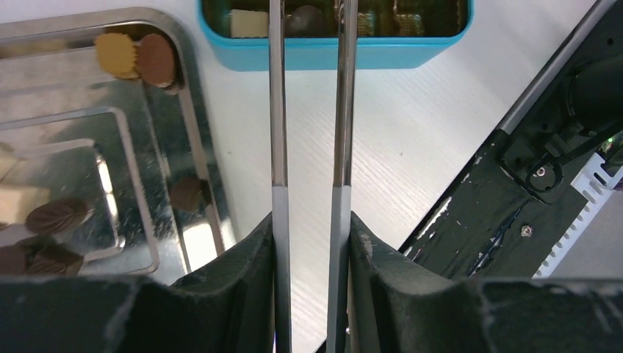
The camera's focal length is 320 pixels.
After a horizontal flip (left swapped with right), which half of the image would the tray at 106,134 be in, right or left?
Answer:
Right
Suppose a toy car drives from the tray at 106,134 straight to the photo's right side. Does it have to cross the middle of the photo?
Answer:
Yes
